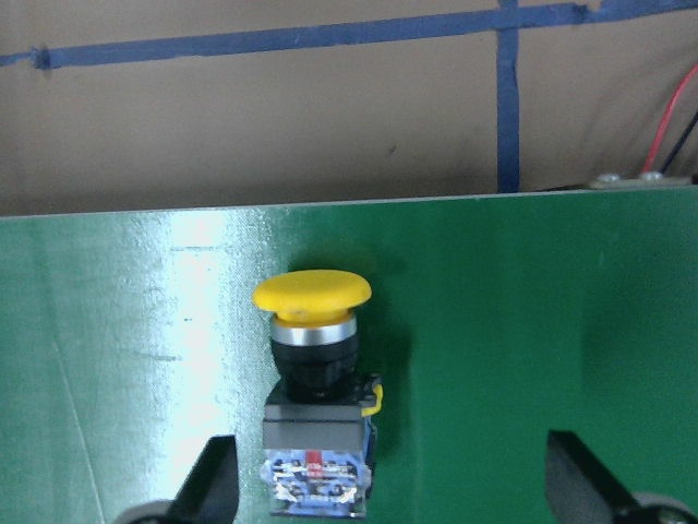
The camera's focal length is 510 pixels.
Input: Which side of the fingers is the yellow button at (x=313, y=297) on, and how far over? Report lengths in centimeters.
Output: Left: 2.4 centimeters
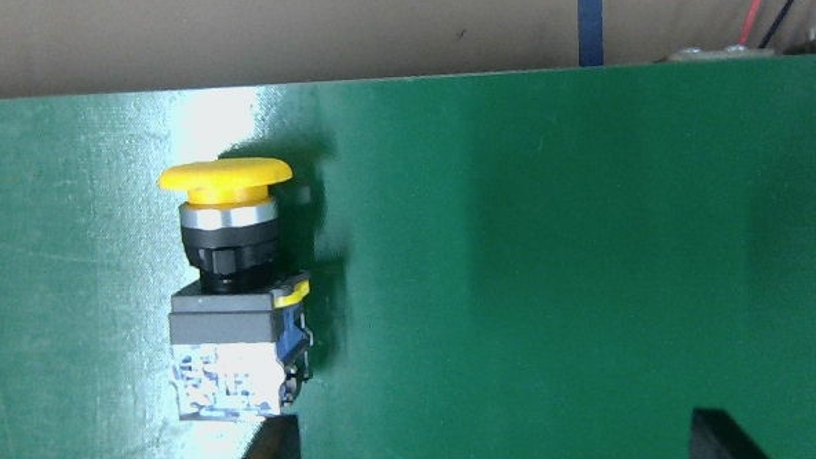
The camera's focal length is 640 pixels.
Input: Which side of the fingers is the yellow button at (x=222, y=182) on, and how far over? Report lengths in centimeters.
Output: Left: 7.8 centimeters
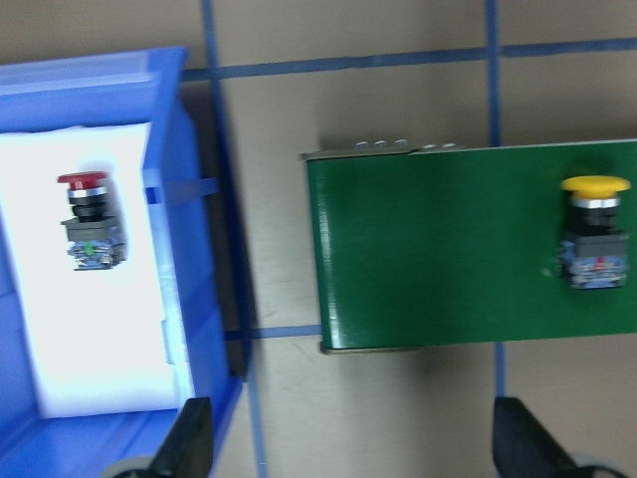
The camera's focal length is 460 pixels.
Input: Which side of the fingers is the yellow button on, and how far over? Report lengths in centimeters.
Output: Right: 16.9 centimeters
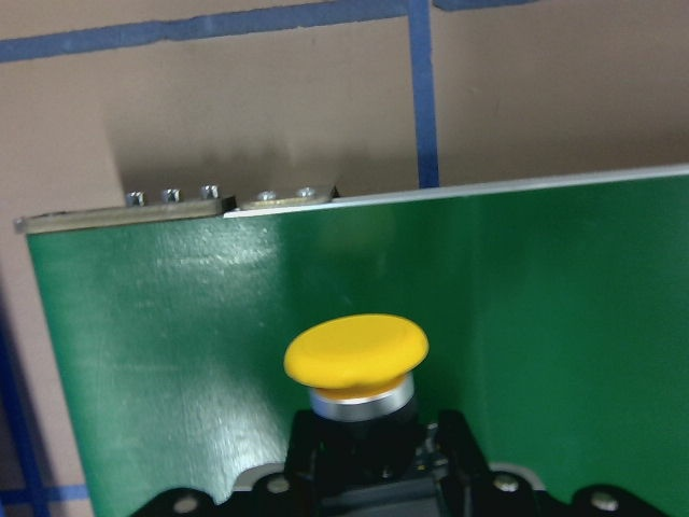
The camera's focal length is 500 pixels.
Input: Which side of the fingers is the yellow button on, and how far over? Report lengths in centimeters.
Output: Left: 1.1 centimeters
